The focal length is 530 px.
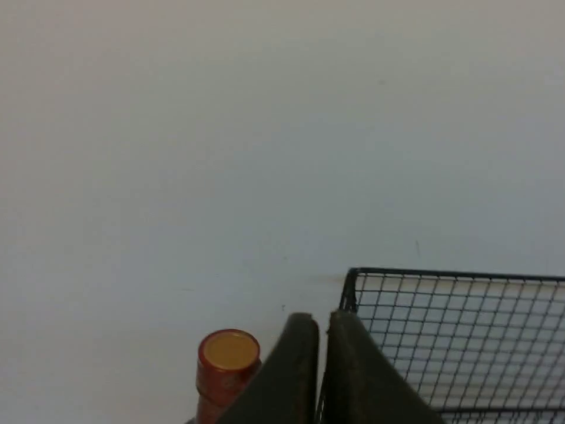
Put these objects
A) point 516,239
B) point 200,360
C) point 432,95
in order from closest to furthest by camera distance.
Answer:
point 200,360 < point 432,95 < point 516,239

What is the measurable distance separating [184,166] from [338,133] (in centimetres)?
10.2

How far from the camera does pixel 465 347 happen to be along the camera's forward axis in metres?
0.47

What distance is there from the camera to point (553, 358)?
493 mm

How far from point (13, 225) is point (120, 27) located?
147 millimetres

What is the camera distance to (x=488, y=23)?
319 millimetres

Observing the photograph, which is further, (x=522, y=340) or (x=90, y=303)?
(x=522, y=340)

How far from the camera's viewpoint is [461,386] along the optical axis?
494mm

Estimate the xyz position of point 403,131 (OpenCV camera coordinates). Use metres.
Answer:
(0.080, -0.054, 0.349)

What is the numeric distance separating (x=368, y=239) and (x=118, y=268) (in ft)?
0.59

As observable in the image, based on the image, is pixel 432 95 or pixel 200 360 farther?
pixel 432 95

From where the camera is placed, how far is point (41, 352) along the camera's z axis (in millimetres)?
412

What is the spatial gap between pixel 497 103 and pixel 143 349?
32.0cm

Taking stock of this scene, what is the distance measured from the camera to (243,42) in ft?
1.01

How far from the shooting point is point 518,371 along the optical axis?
1.622 feet

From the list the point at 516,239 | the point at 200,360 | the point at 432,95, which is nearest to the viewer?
the point at 200,360

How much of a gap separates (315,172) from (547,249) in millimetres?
212

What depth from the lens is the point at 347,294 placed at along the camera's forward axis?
40.0cm

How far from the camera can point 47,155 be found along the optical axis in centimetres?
32.9

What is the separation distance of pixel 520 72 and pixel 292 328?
0.30 m

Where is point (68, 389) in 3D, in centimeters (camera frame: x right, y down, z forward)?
(-17.1, 14.2, 43.6)

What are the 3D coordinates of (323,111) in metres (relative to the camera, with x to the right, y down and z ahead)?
(0.026, -0.064, 0.336)

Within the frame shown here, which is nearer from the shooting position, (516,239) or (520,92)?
(520,92)
